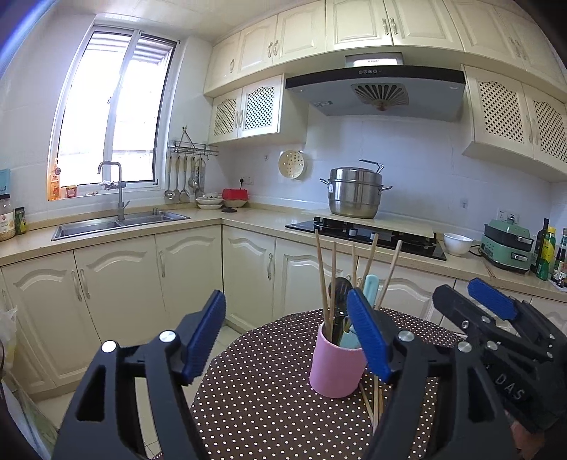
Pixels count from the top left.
- Along the viewing direction, how far away is the polka-dot table at 269,389 in inches? No need to be exact.
- The depth of the polka-dot table at 269,389 is 10 inches.
- Need depth of point 121,343 from the camera. I need it in inches. No need to be exact.
- From where the picture was taken, point 121,343 is about 28 inches away.
- Which one's further back, the pink cup at 336,364 or point 229,371?
- When the pink cup at 336,364 and point 229,371 are compared by camera distance, the farther is point 229,371.
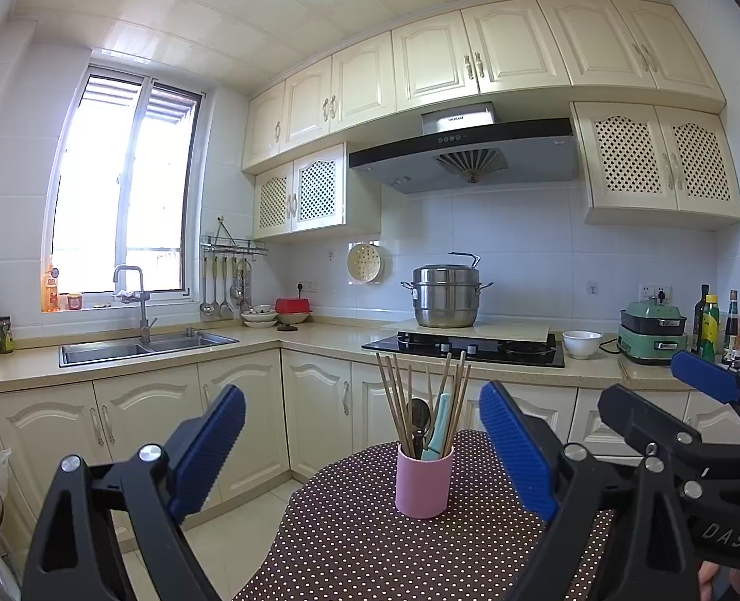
- Along the viewing direction, how far away is the pink cup at 423,481 in inches? No need to be exact.
- The depth of the pink cup at 423,481 is 14 inches.
- Need depth of the pale teal-handled utensil at 438,427 from the camera. I need it in inches. No need to be exact.
- From where the picture was taken, the pale teal-handled utensil at 438,427 is about 16 inches away.
- Which one's further back, point 478,218 or point 458,309?
- When point 478,218 and point 458,309 are compared by camera distance, the farther is point 478,218.
